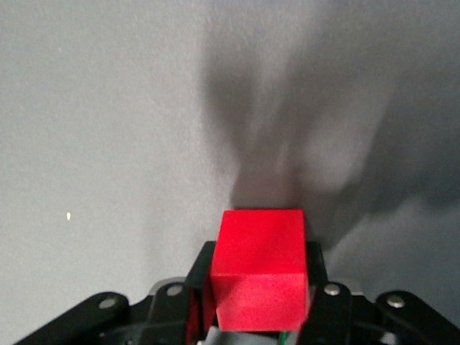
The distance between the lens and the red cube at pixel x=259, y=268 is 13 cm.
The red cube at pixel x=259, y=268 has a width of 3 cm.
